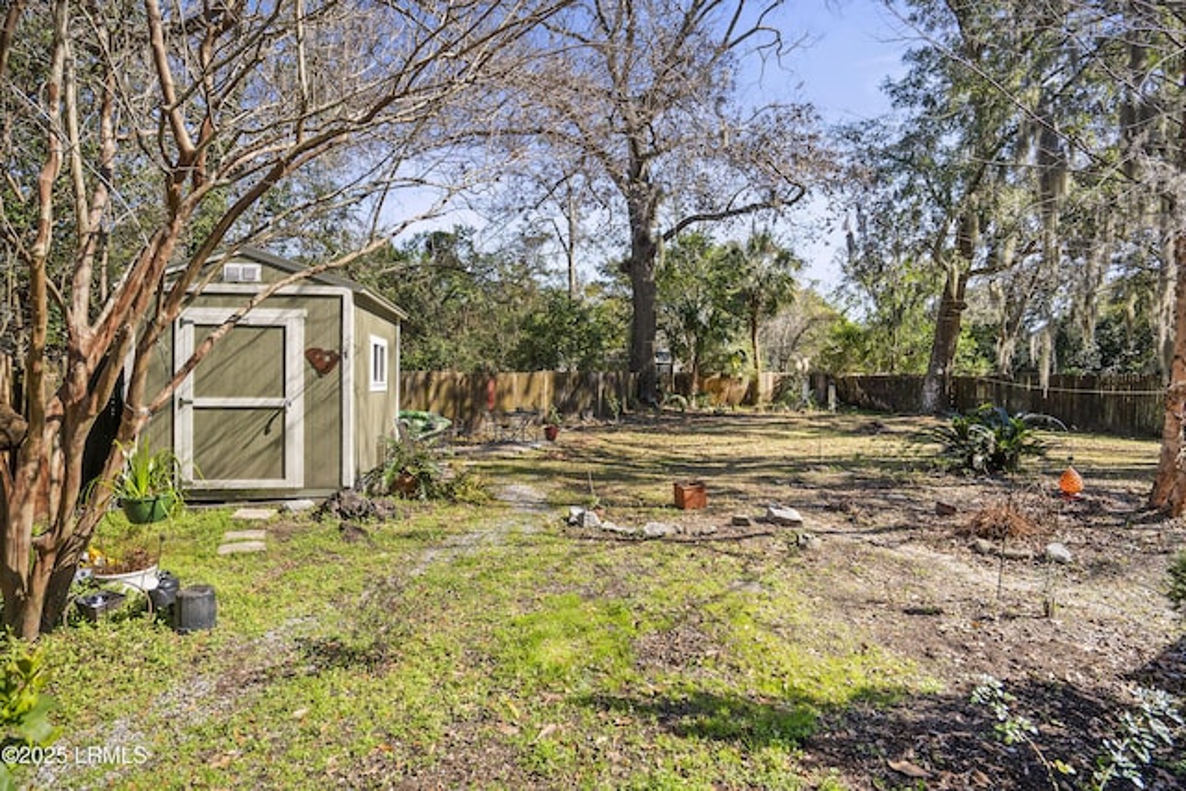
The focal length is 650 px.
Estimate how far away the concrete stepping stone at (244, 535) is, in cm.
481.6
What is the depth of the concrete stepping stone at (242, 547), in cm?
452.1
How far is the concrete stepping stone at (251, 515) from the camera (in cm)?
540.6
